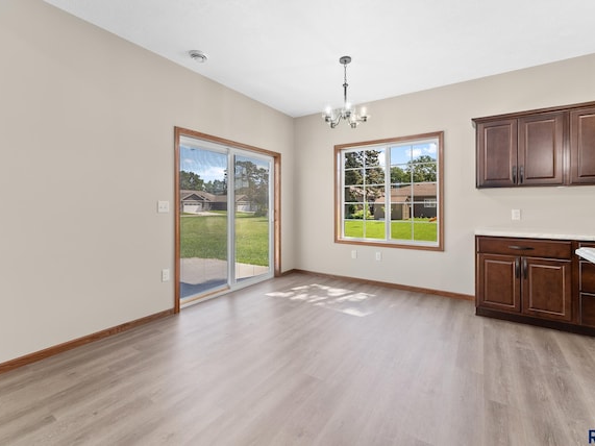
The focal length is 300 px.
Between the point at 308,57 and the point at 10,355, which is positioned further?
the point at 308,57

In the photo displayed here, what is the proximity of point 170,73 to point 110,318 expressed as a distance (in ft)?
9.00

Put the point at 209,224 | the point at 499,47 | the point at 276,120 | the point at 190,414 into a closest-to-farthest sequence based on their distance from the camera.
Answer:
the point at 190,414 → the point at 499,47 → the point at 209,224 → the point at 276,120

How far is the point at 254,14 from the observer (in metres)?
2.61

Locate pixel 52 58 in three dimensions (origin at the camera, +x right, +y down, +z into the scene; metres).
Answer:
(-2.07, -1.39, 2.53)

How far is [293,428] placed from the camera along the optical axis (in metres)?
1.68

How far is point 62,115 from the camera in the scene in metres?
2.59

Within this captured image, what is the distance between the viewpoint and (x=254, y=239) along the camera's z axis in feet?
16.0

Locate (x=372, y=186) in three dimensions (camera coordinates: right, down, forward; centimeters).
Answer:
(125, -62, 488)

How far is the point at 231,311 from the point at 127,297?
1.13m

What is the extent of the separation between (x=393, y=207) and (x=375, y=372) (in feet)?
9.70

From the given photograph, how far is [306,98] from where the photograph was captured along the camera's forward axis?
458 centimetres

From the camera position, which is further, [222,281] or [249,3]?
[222,281]

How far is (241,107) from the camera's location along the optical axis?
4417 millimetres

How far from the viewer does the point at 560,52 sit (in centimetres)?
321

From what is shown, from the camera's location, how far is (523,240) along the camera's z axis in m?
3.12

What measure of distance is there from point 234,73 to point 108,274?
2760mm

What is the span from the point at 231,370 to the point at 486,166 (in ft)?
11.7

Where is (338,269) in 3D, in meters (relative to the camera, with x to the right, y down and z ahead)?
(0.71, 0.80, 5.12)

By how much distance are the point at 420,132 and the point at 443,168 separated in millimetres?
625

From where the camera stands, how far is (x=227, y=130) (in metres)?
4.20

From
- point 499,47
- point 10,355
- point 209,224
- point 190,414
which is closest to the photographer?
point 190,414

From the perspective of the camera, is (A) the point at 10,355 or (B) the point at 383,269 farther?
(B) the point at 383,269
